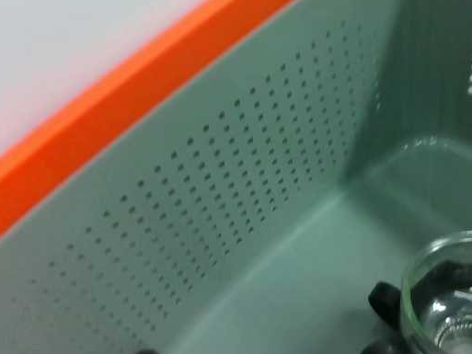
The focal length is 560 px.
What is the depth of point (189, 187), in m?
0.278
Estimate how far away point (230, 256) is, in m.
0.345
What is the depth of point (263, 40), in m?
0.255
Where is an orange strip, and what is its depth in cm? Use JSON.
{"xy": [31, 170], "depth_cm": 20.8}
